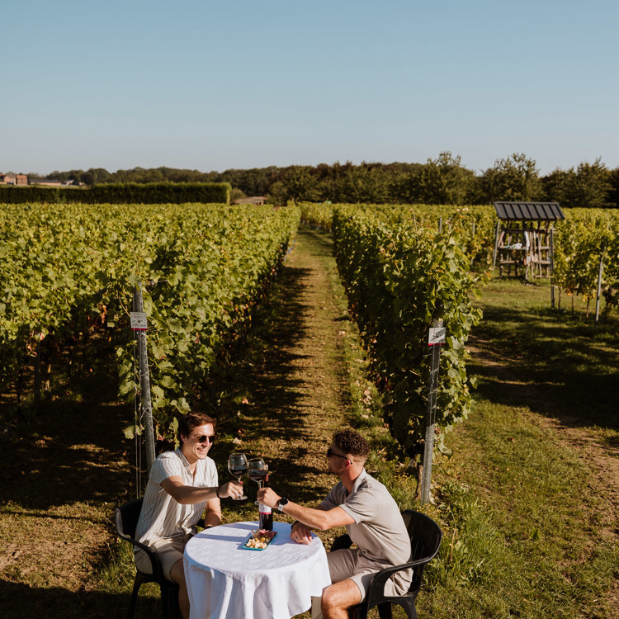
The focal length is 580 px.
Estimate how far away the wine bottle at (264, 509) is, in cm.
295.9
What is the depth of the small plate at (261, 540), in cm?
289.8
